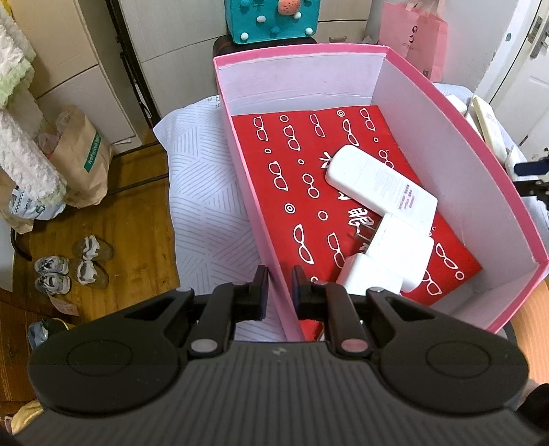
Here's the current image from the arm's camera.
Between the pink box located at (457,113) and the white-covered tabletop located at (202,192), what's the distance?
10.9 in
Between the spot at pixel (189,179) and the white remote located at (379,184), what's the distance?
8.1 in
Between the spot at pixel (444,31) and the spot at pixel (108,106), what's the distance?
54.7 in
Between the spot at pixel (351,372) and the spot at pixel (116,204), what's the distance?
50.3 in
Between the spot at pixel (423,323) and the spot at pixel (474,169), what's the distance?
8.0 in
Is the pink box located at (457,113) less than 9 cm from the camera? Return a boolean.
false
